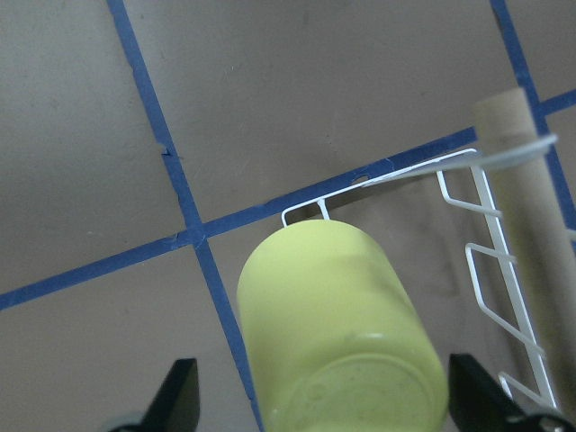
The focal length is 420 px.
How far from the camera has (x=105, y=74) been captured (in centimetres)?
27.6

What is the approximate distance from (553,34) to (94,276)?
34.7 centimetres

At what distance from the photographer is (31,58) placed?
0.901 ft

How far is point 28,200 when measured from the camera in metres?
0.28

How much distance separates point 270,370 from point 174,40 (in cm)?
23.0

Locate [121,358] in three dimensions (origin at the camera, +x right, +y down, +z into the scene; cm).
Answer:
(-11.3, 9.5, 27.9)

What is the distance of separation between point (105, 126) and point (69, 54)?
0.174 feet

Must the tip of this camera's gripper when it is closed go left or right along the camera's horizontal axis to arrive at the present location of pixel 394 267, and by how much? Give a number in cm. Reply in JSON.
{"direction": "right", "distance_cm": 5.8}

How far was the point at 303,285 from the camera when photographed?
0.474ft

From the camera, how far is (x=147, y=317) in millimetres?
279

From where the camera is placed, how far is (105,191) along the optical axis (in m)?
0.28

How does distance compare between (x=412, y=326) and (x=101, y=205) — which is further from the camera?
(x=101, y=205)

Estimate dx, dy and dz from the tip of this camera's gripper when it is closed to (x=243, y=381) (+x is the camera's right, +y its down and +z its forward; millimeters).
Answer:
(-43, 53, 120)

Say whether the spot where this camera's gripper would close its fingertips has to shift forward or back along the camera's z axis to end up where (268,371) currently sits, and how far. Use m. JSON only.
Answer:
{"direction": "back", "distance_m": 0.030}

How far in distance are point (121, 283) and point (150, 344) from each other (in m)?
0.04

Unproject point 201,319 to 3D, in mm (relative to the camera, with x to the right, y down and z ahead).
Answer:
(-59, 69, 280)

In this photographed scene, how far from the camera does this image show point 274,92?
0.910ft

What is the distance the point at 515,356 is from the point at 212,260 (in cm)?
21.3

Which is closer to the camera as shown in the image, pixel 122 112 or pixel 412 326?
pixel 412 326

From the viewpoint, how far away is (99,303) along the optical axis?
0.913 feet

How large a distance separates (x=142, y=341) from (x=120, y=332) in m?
0.02

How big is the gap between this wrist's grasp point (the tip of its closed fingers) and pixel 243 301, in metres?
0.04

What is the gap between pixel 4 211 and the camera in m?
0.28

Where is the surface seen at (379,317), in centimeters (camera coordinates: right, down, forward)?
(2.7, 3.0, 12.6)

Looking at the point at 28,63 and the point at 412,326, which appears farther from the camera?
the point at 28,63
